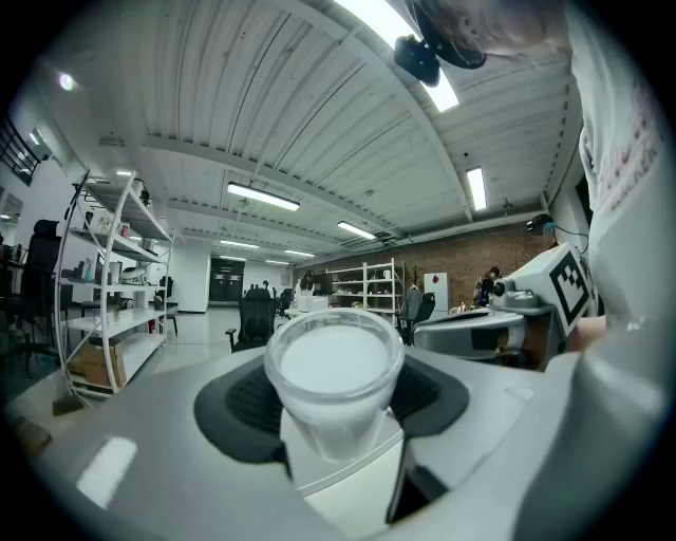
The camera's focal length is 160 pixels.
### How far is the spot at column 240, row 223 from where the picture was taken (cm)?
361.3 cm

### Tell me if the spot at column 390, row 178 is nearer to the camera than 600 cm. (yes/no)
yes

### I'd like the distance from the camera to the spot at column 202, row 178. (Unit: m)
2.020 m

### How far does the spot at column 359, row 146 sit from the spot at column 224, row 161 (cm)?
181.1 cm

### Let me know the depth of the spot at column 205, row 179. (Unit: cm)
206.5 cm

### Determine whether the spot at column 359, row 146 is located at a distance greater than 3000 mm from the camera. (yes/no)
no

